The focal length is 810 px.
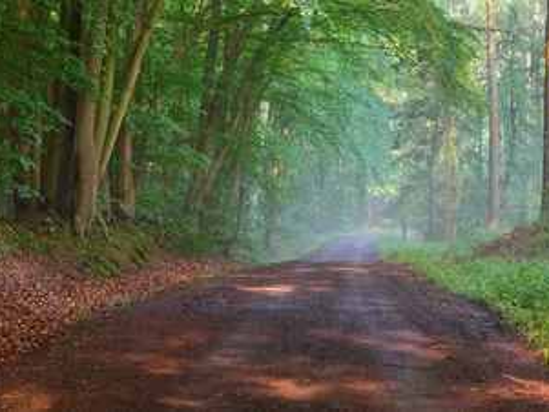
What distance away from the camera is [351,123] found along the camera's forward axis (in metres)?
32.5

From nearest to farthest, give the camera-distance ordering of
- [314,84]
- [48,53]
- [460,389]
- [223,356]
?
[460,389] < [223,356] < [48,53] < [314,84]

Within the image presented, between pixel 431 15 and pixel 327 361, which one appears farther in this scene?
pixel 431 15

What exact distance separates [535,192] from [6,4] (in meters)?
40.7

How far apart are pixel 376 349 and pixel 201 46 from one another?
62.1 feet

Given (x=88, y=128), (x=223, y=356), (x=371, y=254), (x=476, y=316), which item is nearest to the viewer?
(x=223, y=356)

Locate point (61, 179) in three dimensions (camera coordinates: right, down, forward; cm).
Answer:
(-440, -55, 1735)

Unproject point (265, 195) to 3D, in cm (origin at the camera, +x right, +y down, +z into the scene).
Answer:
(-40, -46, 3719)

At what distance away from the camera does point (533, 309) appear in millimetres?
11217

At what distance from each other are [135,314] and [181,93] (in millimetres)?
14490

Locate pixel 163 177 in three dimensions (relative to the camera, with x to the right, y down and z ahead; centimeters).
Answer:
(-378, -97, 2830)

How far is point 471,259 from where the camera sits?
21965mm

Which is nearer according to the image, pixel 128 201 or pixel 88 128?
pixel 88 128

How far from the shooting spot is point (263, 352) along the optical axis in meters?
8.30

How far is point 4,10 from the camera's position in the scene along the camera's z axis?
12.4 metres

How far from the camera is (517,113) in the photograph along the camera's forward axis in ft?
143

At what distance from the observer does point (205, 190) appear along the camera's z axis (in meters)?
27.5

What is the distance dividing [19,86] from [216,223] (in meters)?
17.5

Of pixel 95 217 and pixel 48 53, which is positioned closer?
pixel 48 53

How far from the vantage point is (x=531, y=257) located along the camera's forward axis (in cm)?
2082

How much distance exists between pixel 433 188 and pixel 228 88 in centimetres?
2501

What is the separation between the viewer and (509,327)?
1007cm

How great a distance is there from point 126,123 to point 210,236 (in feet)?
23.4
